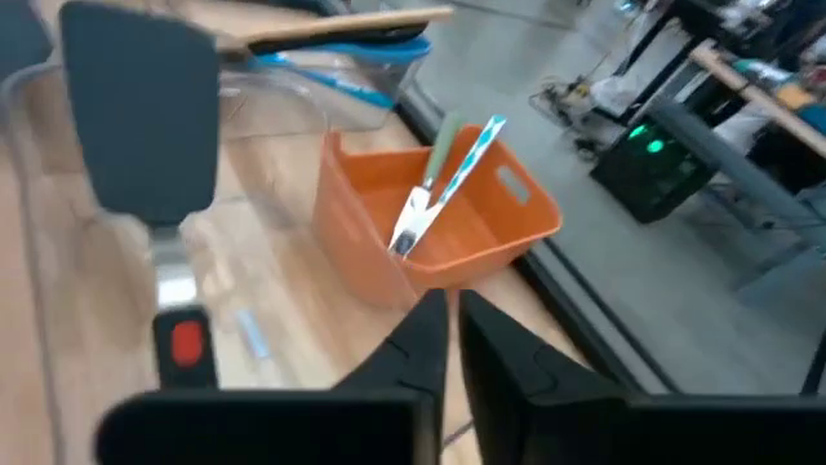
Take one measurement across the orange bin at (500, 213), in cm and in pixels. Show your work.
Real size ≈ 21.6 cm
Edges: (314, 217), (559, 226)
Size in pixels = sqrt((559 - 314)^2 + (226 - 217)^2) = 245 px
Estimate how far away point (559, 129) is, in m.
3.018
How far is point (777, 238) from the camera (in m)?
2.952
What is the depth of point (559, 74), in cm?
371.0
